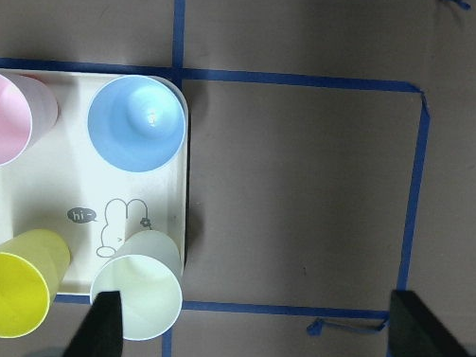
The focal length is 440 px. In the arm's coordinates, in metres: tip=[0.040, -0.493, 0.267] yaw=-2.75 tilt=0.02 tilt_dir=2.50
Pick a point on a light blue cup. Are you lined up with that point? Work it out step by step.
Light blue cup: pixel (135, 114)
Spot straight below the gripper: (237, 163)
Error right in the image ≈ -0.097 m
Error up in the image ≈ 0.052 m
Image right, in the arm's axes = (cos(yaw), sin(yaw)) = (cos(-2.75), sin(-2.75)) = (-0.924, -0.382)
Image up, in the arm's axes = (-sin(yaw), cos(yaw)) = (0.382, -0.924)
Move = error right × image right + error up × image up = -0.097 × (-0.924, -0.382) + 0.052 × (0.382, -0.924) = (0.109, -0.011) m
Target = tip + move = (0.040, -0.493) + (0.109, -0.011) = (0.149, -0.504) m
Length of the move = √(0.109² + (-0.011)²) = 0.110 m
Lined up (within 0.02 m)? 0.110 ≥ 0.02, so no
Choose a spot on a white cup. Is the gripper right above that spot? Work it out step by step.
White cup: pixel (144, 268)
Spot straight below the gripper: (237, 163)
Error right in the image ≈ -0.097 m
Error up in the image ≈ -0.106 m
Image right, in the arm's axes = (cos(yaw), sin(yaw)) = (cos(-2.75), sin(-2.75)) = (-0.924, -0.382)
Image up, in the arm's axes = (-sin(yaw), cos(yaw)) = (0.382, -0.924)
Move = error right × image right + error up × image up = -0.097 × (-0.924, -0.382) + (-0.106) × (0.382, -0.924) = (0.049, 0.135) m
Target = tip + move = (0.040, -0.493) + (0.049, 0.135) = (0.089, -0.358) m
Length of the move = √(0.049² + 0.135²) = 0.144 m
Lined up (within 0.02 m)? 0.144 ≥ 0.02, so no
